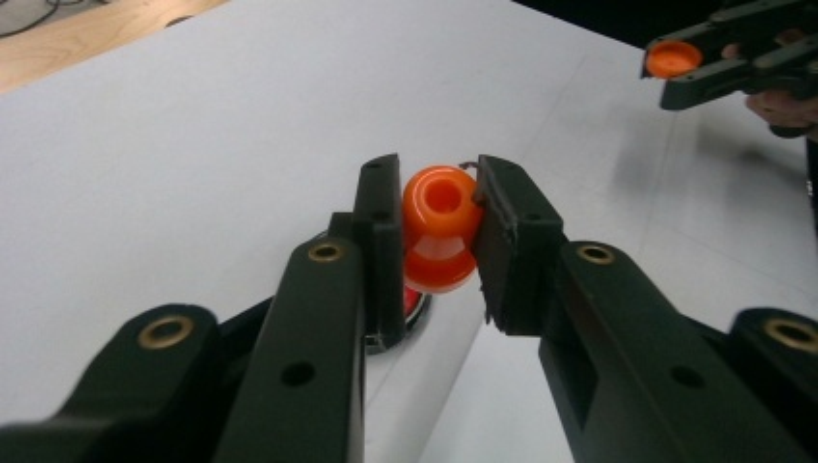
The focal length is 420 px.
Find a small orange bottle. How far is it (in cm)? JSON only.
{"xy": [440, 213], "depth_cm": 10.2}
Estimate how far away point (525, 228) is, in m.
0.080
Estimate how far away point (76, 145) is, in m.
0.242
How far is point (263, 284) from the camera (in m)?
0.206
